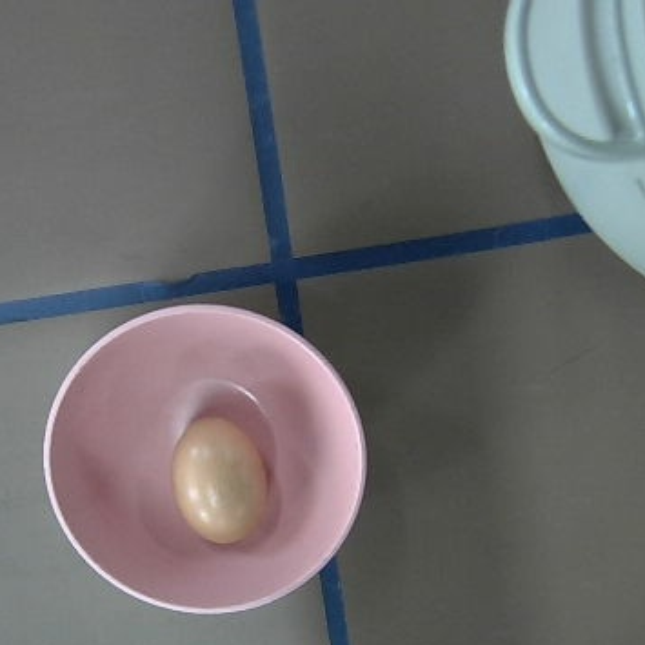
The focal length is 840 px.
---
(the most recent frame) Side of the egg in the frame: left.
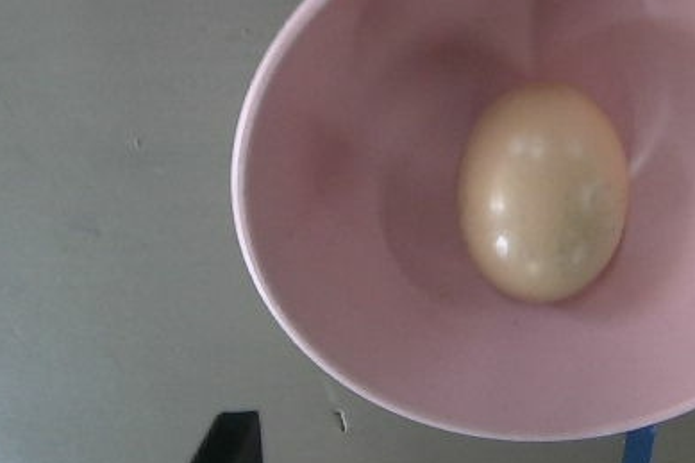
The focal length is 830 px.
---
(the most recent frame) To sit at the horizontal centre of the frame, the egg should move left.
